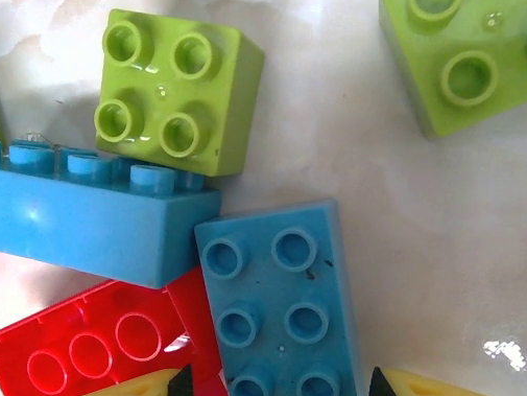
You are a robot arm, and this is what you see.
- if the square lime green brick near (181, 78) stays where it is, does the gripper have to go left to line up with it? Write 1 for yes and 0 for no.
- 1
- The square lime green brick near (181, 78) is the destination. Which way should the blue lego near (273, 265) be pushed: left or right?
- left
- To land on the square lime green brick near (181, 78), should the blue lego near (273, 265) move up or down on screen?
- up
